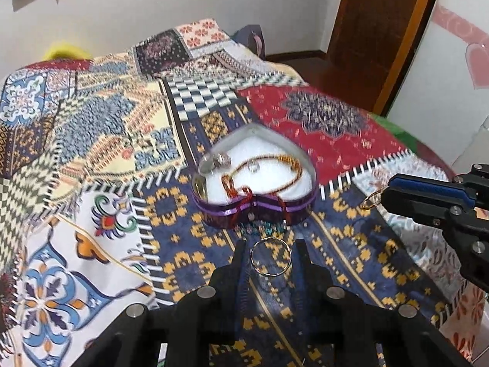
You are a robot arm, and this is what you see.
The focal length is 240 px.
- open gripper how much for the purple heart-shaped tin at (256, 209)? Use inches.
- 3.9 in
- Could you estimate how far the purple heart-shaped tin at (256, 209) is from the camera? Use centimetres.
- 18.0 cm
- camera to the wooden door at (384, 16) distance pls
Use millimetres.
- 1268 mm
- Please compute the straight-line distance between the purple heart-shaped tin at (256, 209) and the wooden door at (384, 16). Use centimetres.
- 187.7 cm
